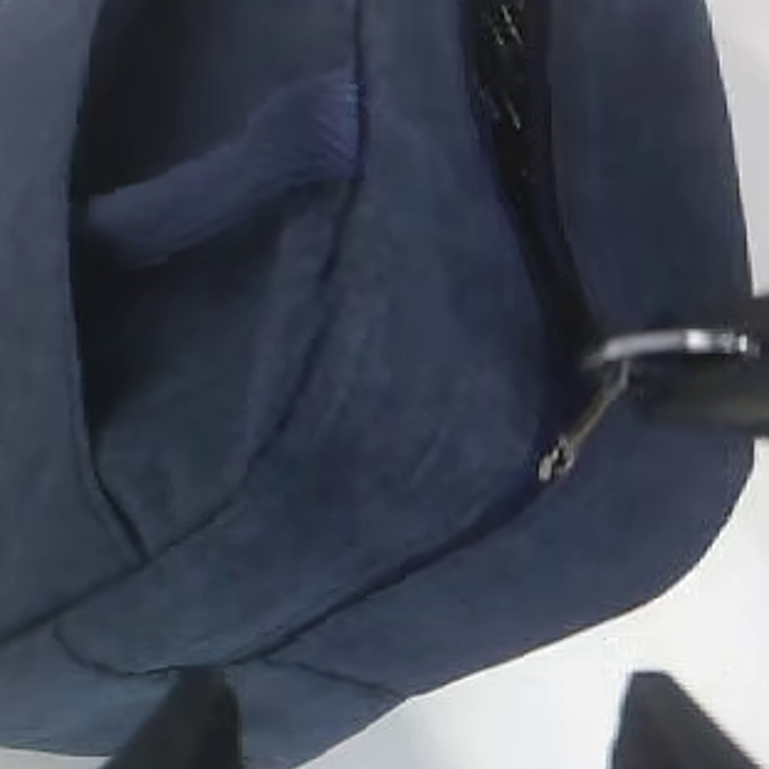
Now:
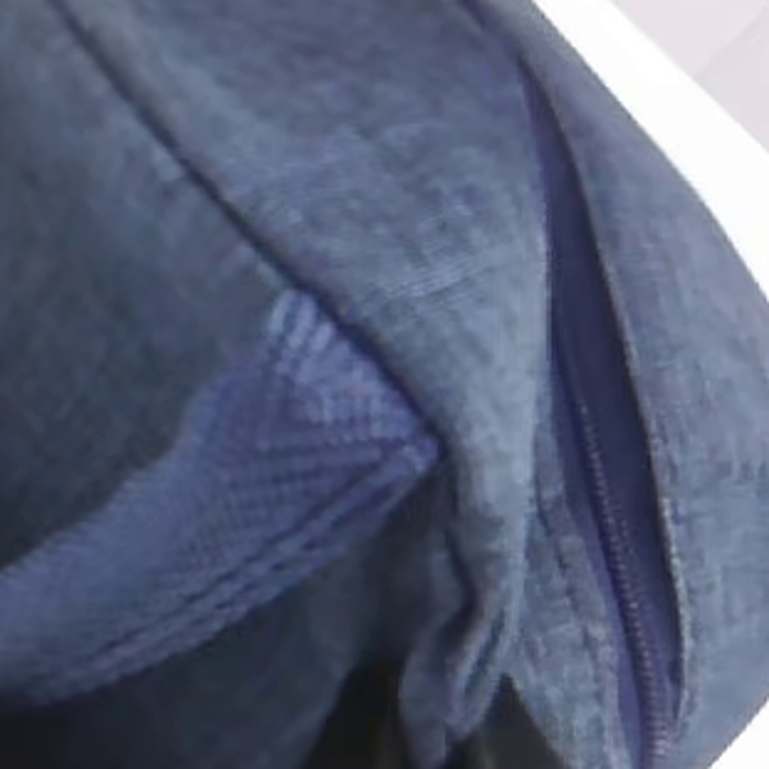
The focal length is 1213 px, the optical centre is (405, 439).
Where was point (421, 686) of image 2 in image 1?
moved
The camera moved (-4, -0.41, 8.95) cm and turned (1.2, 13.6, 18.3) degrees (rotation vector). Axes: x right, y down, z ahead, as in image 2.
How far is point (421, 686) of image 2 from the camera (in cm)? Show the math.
In image 1: it moved, so can't triangulate
Depth by eye: about 10.0 cm
